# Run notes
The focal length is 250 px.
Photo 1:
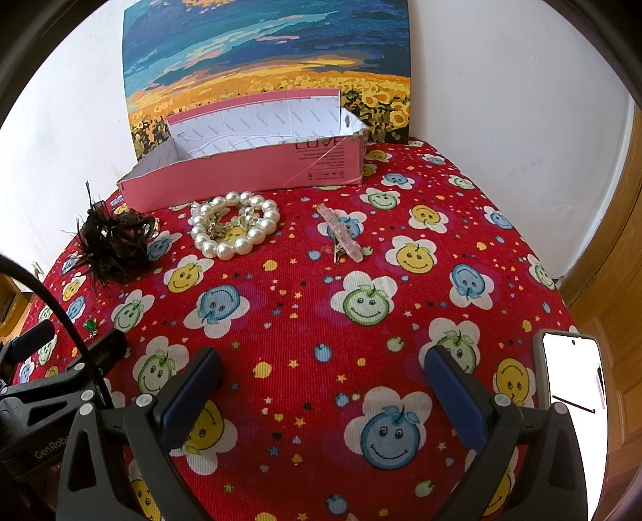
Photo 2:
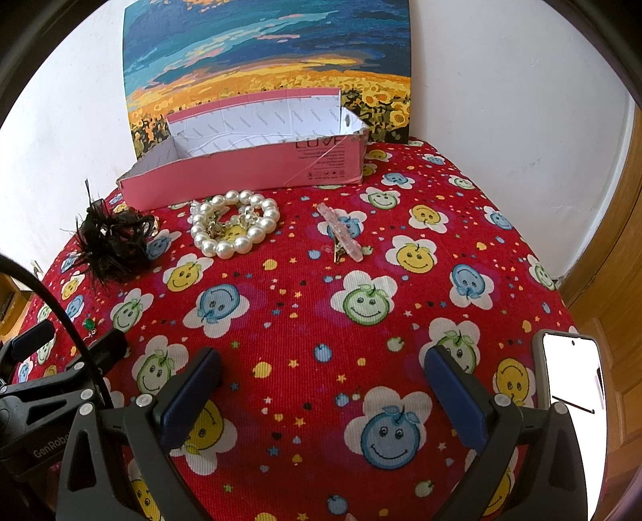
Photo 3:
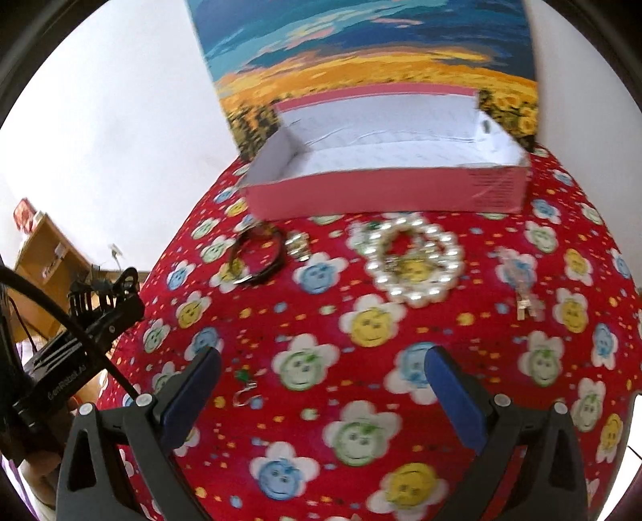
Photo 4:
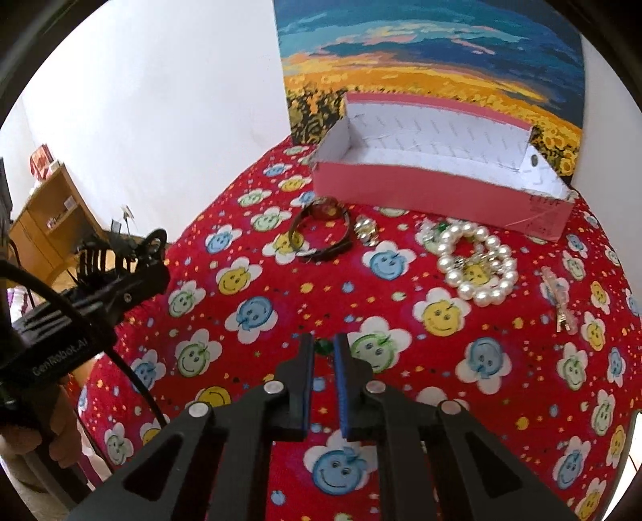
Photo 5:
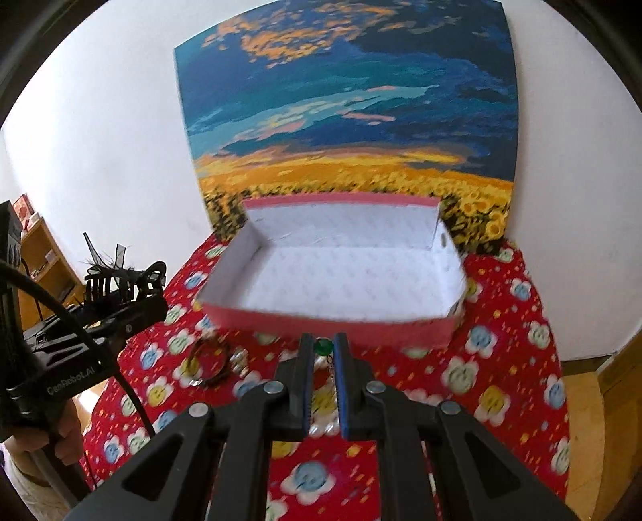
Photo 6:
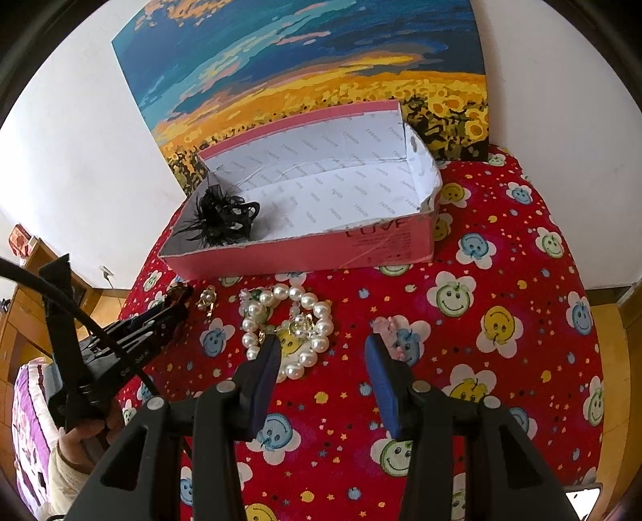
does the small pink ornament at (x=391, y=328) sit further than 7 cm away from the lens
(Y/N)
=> Y
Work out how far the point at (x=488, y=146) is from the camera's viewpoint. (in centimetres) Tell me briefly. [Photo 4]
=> Its depth is about 25.5 cm.
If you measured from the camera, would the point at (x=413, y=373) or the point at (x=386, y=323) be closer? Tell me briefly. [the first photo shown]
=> The point at (x=413, y=373) is closer to the camera.
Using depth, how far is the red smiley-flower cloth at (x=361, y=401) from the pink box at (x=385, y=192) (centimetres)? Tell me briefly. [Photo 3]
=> They're about 15.9 cm apart.
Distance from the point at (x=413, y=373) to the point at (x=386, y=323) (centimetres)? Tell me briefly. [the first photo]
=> Approximately 3.1 cm.
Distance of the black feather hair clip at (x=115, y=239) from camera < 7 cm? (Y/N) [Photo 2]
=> N
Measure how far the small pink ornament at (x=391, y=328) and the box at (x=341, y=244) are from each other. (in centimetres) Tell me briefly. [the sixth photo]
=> Best guess: 7.0 cm.
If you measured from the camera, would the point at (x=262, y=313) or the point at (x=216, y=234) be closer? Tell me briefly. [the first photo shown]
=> The point at (x=262, y=313) sits closer.
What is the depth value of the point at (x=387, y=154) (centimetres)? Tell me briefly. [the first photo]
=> Estimated at 29.7 cm.
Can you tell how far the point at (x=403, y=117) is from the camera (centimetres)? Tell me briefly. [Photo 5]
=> Approximately 23.8 cm.
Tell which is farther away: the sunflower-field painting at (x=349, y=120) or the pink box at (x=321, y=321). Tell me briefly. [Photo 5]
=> the sunflower-field painting
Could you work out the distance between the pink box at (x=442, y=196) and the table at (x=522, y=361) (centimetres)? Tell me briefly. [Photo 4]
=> It's about 15.1 cm.
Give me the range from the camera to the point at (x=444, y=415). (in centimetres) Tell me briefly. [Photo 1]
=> 8.9 cm or so.
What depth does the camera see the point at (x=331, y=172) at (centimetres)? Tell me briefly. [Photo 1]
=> 22.0 cm from the camera.
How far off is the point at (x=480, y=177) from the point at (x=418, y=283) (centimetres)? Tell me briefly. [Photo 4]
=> About 20.5 cm.
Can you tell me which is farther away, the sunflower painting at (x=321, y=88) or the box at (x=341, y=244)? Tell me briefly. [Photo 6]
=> The sunflower painting is the farther one.
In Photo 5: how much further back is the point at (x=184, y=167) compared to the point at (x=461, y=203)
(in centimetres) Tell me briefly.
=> I'd say 13.3 cm.
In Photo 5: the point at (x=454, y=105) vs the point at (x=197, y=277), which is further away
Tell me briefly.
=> The point at (x=197, y=277), I'd say.
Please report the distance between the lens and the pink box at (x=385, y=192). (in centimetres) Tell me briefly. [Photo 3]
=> Estimated at 19.3 cm.
